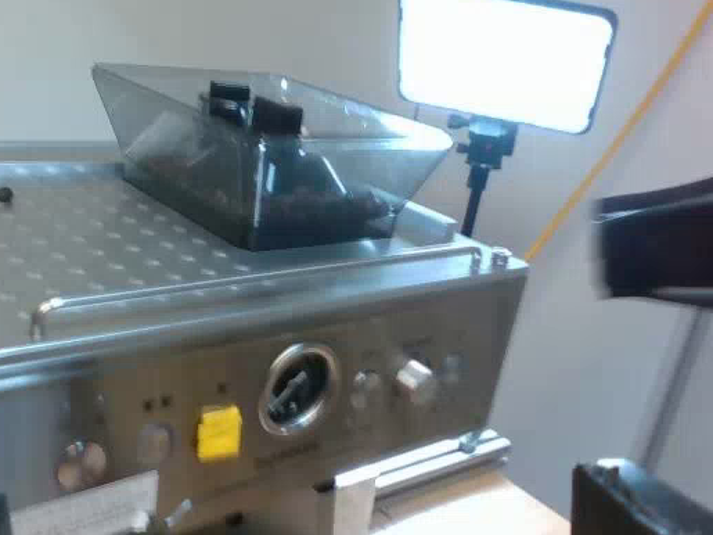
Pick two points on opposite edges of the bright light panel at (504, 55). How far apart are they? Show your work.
True span ≈ 25.9 cm
Endpoints: (399, 35), (603, 74)
Apparent span = √((603 - 399)² + (74 - 35)²) = 208 px
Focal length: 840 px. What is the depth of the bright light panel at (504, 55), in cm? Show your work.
Depth = focal length · true span / apparent span = 840 · 25.9 / 208 = 104.6 cm
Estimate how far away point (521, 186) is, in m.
1.423
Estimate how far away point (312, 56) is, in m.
1.197
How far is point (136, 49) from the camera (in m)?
1.035
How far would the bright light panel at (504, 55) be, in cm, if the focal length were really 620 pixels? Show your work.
Depth = focal length · true span / apparent span = 620 · 25.9 / 208 = 77.2 cm
